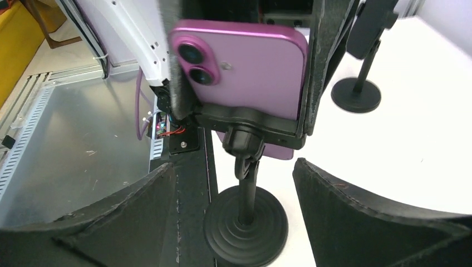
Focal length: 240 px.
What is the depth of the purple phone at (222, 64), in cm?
12.3
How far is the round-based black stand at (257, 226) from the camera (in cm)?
39.8
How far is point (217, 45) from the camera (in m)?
0.112
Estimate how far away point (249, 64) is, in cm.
11.7
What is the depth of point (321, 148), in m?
0.505
